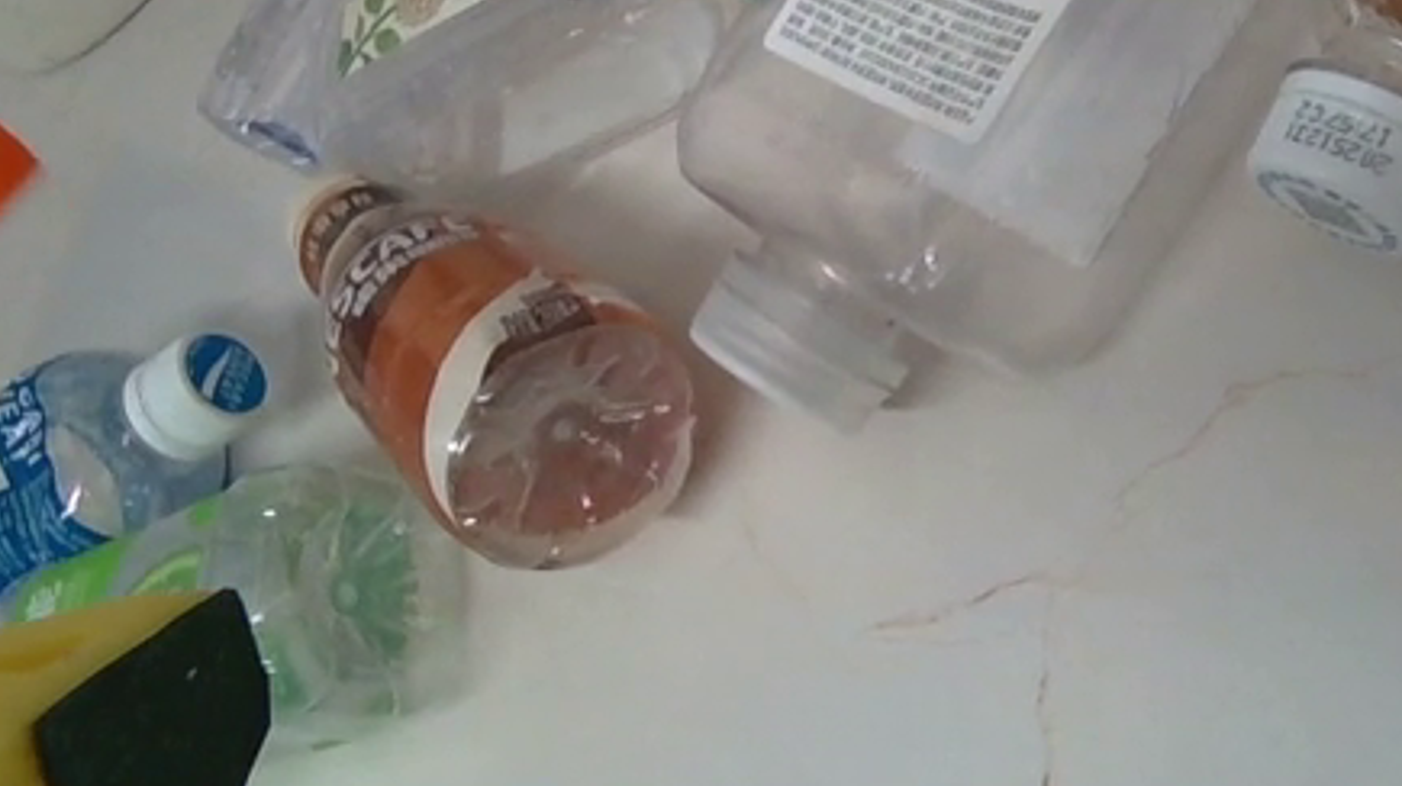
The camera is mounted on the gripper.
Question: If the white-labelled bottle at <971, 127> were pushed sideways until it fit snugly against the brown bottle at <526, 401>, which way would it travel in the photo, right or left?
Answer: left

Question: Which side of the white-labelled bottle at <971, 127>, left or right, should a spoon go if it must sit between the white-labelled bottle at <971, 127> and the brown bottle at <526, 401> in the picture?
Answer: left

Question: If someone viewed this photo upside down, would the white-labelled bottle at <971, 127> look lower than the brown bottle at <526, 401> to them?
Answer: yes

